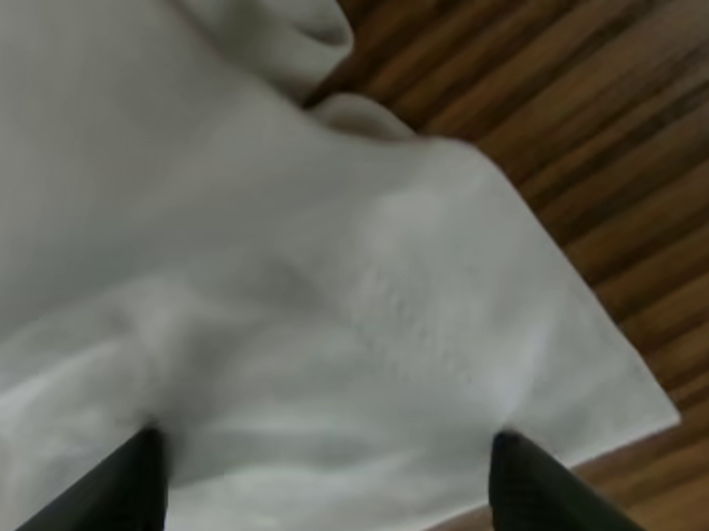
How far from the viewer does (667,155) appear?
76 mm

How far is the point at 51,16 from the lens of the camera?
0.065m

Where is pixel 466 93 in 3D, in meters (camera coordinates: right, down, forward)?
(0.013, -0.020, 0.072)

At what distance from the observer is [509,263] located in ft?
0.276

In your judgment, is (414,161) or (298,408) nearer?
(414,161)

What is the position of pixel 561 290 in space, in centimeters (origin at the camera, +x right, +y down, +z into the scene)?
(2.8, 0.3, 8.7)

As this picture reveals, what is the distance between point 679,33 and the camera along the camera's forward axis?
68 millimetres

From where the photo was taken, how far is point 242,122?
7.2 centimetres

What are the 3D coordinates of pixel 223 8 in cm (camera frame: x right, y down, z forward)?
(-1.4, -2.7, 6.5)

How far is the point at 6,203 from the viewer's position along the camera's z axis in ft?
0.252

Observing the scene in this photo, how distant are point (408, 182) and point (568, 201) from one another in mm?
21

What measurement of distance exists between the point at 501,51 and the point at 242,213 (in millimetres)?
37

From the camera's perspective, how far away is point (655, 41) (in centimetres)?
6.8

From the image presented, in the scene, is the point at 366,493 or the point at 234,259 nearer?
the point at 234,259

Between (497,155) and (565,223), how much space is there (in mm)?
14

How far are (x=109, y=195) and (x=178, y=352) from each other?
0.026m

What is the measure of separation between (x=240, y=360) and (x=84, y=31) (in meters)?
0.049

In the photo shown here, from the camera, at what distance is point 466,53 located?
69 mm

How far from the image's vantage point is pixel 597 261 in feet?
0.278

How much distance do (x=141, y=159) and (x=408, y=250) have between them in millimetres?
35

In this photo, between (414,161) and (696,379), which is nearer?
(414,161)
